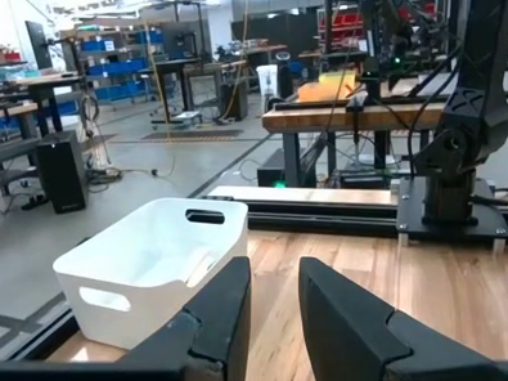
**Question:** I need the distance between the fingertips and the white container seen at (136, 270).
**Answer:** 426 millimetres.

